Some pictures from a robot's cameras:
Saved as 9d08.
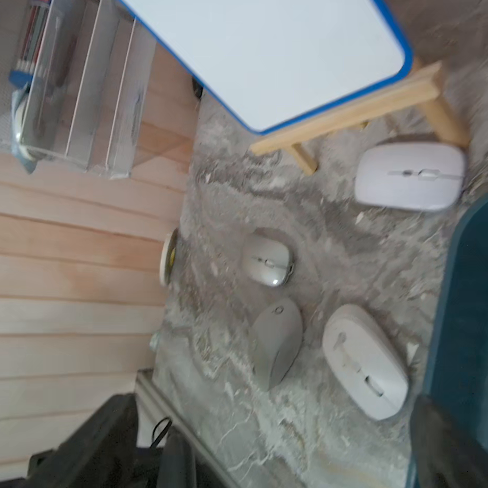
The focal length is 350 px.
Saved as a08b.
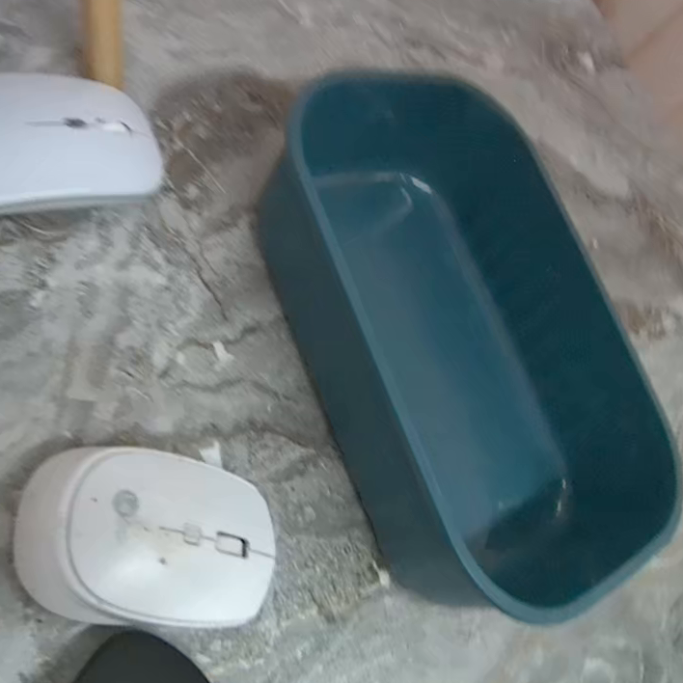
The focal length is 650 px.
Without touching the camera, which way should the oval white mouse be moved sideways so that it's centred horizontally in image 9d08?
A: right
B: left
B
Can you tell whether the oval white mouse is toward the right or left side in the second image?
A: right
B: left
B
